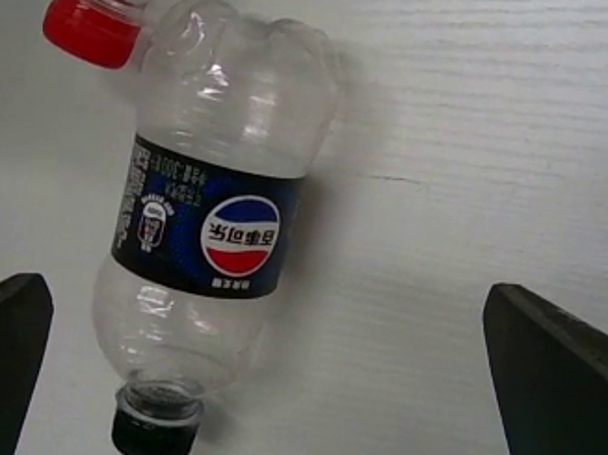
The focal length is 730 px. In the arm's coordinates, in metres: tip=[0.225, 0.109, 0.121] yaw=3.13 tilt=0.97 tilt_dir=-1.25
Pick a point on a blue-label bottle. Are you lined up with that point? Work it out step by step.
Blue-label bottle: at (207, 301)
Where the gripper would land, going straight down: (414, 271)
Error right in the image ≈ -0.051 m
Error up in the image ≈ -0.009 m
Image right, in the arm's axes = (cos(yaw), sin(yaw)) = (cos(3.13), sin(3.13)) = (-1.000, 0.012)
Image up, in the arm's axes = (-sin(yaw), cos(yaw)) = (-0.012, -1.000)
Move = error right × image right + error up × image up = -0.051 × (-1.000, 0.012) + (-0.009) × (-0.012, -1.000) = (0.051, 0.008) m
Goal = tip + move = (0.225, 0.109) + (0.051, 0.008) = (0.276, 0.117) m
Length of the move = √(0.051² + 0.008²) = 0.052 m
Lined up (within 0.02 m)? 0.052 ≥ 0.02, so no
